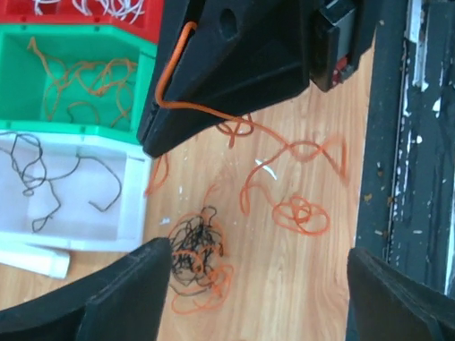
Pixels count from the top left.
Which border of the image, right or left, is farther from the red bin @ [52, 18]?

right

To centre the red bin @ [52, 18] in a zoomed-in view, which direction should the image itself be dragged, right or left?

right

